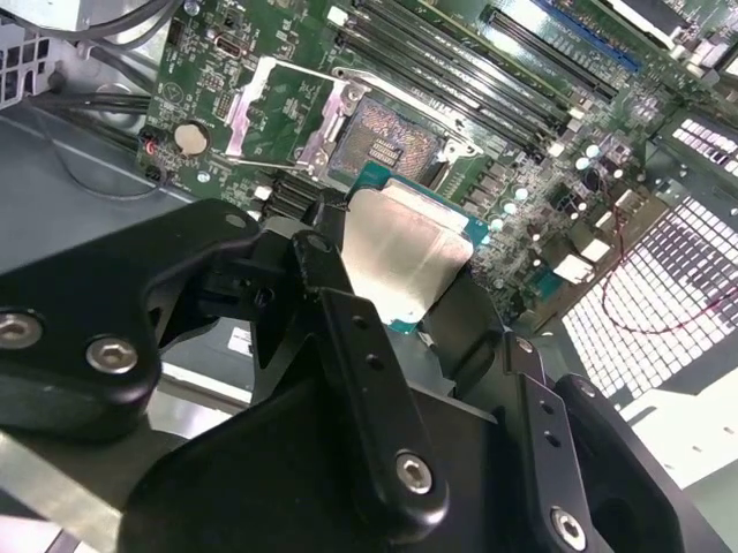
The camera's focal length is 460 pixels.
nearer item, the spot at (540, 452) vs the spot at (547, 205)	The spot at (540, 452).
d(the spot at (456, 525), the spot at (113, 100))	12.6 inches.
the spot at (113, 100) distance to camera	11.4 inches.
the spot at (585, 409) camera distance	4.1 inches.
less depth (the spot at (456, 525) vs the spot at (503, 95))	The spot at (456, 525).
